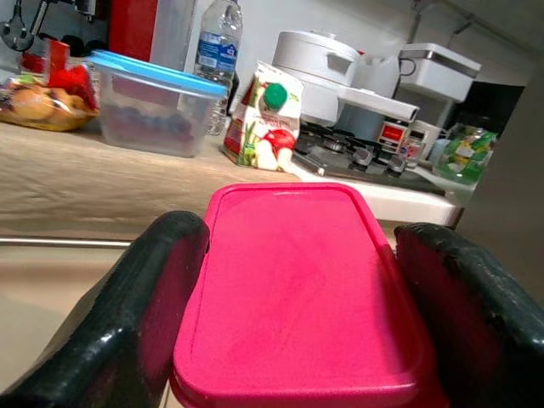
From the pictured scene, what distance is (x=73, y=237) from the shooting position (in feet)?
1.083

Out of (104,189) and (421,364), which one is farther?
(104,189)

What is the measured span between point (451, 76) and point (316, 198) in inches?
35.20

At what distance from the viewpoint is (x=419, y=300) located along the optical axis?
0.268ft

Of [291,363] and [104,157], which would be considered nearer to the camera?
[291,363]

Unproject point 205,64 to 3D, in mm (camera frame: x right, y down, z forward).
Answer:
(-102, -207, 526)

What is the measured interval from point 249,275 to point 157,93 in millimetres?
283

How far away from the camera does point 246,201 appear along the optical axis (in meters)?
0.134

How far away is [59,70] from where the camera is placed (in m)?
0.332

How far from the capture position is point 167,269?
6.9cm

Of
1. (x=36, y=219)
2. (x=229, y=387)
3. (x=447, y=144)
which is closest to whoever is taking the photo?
(x=229, y=387)

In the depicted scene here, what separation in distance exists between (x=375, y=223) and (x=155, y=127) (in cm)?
29.0

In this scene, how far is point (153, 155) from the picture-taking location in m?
0.359

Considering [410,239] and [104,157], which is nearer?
[410,239]

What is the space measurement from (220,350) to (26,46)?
80.5cm

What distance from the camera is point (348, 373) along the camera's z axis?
0.229 ft

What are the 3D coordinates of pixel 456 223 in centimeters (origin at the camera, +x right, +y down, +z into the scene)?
(30.2, 3.8, 56.3)

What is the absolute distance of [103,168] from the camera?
1.038 feet

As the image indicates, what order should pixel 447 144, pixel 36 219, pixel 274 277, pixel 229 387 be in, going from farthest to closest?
pixel 447 144 > pixel 36 219 > pixel 274 277 > pixel 229 387

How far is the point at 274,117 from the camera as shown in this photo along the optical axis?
404mm

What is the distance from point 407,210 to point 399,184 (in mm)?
57

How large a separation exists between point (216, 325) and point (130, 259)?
2.7 centimetres

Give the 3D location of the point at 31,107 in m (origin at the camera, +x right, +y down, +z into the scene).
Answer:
(-0.222, -0.086, 0.319)
